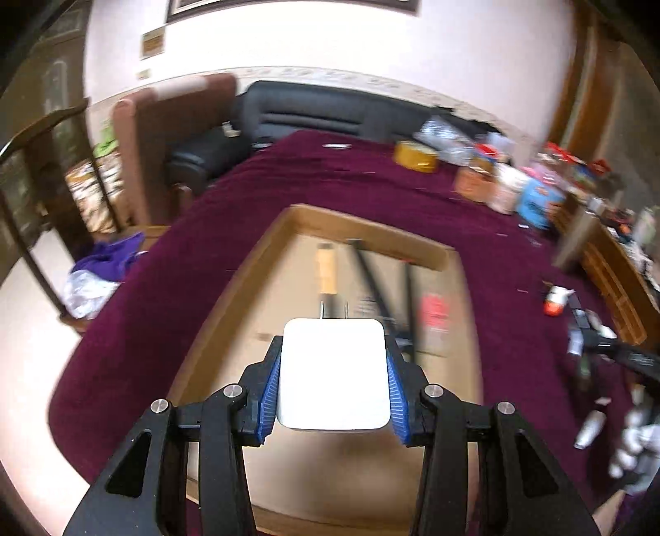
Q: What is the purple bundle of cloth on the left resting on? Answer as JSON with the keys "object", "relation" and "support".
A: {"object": "purple bundle of cloth", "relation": "on", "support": "seat of the wooden chair"}
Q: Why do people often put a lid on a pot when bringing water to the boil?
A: The lid keeps heat in, so the water boils sooner and less energy is used.
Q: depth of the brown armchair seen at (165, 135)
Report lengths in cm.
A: The camera sees the brown armchair seen at (165, 135) at a depth of 90.5cm.
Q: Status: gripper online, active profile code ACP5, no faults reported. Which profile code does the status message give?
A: ACP5
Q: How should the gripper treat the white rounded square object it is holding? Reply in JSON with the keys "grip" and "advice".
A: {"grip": "gentle but firm, from two opposite sides", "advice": "Keep it level and lower it slowly so its smooth surface doesn't slip or get scratched."}
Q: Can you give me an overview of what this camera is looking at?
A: A black gripper with blue pads is holding a white, rounded square object above a table covered in dark purple cloth. A shallow cardboard box with a few slim items in it sits on the table, and jars and other clutter stand towards the far right. Behind the table are a black sofa, a brown armchair and a pale wall, with a wooden chair on the left.
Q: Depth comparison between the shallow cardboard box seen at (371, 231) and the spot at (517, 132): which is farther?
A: Depth comparison of the shallow cardboard box seen at (371, 231) and the spot at (517, 132): the farther is the spot at (517, 132).
